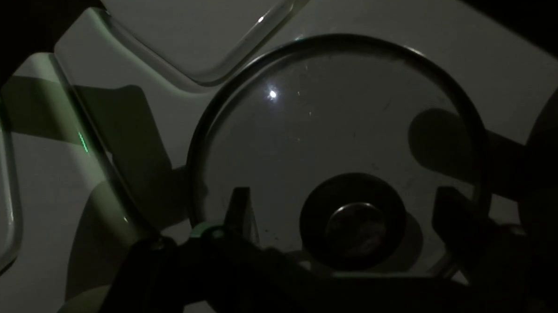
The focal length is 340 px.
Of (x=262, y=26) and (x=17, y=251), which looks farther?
(x=17, y=251)

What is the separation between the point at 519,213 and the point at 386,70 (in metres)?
0.125

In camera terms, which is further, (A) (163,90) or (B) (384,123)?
(A) (163,90)

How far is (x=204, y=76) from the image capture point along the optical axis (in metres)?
0.232

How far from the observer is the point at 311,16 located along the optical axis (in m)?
0.216

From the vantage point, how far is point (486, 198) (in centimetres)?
21.3

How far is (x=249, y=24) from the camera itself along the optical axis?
22.1 cm

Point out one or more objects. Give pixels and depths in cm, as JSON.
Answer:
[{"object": "lid", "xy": [333, 113], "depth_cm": 21.2}]

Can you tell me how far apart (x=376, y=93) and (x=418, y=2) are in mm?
59

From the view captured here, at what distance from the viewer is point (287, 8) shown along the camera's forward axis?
0.714 ft

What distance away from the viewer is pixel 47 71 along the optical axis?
0.924 ft

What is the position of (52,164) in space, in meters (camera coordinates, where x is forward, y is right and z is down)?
(0.260, -0.172, 0.006)

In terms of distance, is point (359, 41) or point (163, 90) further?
point (163, 90)

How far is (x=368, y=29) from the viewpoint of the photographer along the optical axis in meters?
0.210

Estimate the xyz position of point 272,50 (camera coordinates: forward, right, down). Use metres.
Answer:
(0.202, -0.004, -0.063)

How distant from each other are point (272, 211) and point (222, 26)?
0.419 feet

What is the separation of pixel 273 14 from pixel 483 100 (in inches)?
5.48

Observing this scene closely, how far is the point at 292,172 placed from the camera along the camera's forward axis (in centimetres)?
22.3
